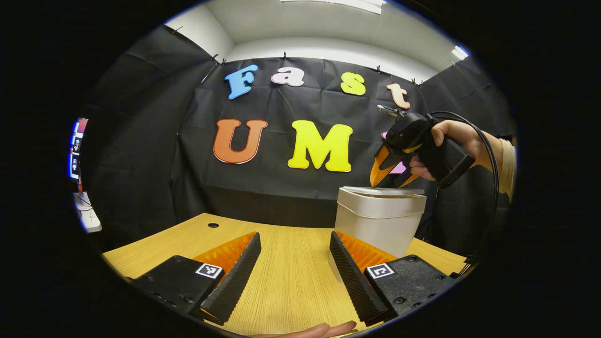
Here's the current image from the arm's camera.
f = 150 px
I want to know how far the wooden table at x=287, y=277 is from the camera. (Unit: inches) 12.3 inches
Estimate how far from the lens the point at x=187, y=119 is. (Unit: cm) 66.4 centimetres
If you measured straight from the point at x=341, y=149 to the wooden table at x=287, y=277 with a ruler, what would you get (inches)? 28.6 inches
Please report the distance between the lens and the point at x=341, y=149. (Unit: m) 0.800 metres
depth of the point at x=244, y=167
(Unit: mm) 719 millimetres
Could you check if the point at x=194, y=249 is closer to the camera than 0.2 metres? No
